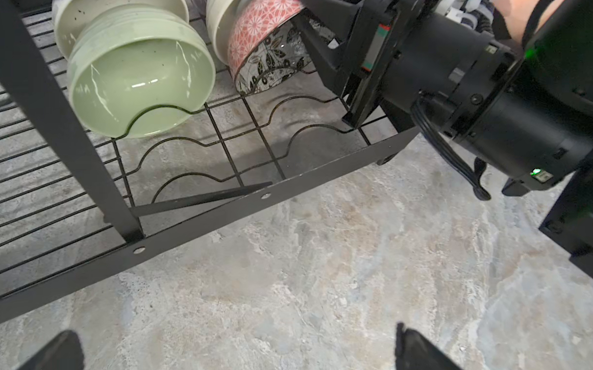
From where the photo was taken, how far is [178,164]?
29.5 centimetres

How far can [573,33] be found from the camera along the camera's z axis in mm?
154

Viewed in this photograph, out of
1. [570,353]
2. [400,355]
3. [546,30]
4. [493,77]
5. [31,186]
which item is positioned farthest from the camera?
[570,353]

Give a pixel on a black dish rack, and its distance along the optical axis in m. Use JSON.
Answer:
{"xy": [200, 223], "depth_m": 0.230}

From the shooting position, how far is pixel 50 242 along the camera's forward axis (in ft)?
0.82

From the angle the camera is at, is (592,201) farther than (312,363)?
No

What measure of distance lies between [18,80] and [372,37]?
0.609 feet

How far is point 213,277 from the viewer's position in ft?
0.89

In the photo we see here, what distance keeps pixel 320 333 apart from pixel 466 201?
0.606ft

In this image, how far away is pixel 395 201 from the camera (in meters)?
0.33

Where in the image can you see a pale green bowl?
[141,81]

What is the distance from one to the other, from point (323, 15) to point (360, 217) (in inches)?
6.71

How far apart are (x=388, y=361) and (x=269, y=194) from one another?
15.5 cm

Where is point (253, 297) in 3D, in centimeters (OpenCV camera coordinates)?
(-3.7, 8.6, 27.4)

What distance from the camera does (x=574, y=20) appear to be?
15.2 centimetres

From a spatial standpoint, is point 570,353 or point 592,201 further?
point 570,353

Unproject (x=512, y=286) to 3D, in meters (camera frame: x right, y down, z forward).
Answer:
(0.182, 0.080, 0.329)

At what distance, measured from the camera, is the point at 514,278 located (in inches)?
13.06

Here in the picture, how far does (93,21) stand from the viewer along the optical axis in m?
0.21
